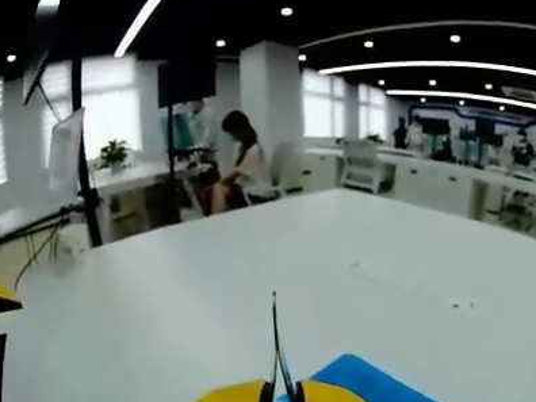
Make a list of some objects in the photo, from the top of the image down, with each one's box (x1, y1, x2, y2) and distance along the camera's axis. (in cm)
- black monitor: [158, 53, 217, 108]; 155.1 cm
- blue cloth: [160, 112, 195, 150]; 166.4 cm
- black monitor: [421, 118, 451, 135]; 454.8 cm
- black monitor: [475, 118, 495, 143]; 385.9 cm
- green potted plant: [100, 139, 130, 172]; 259.3 cm
- white office chair: [341, 139, 383, 194]; 285.5 cm
- white cabinet: [302, 153, 338, 192]; 335.5 cm
- white cabinet: [393, 161, 472, 218]; 221.9 cm

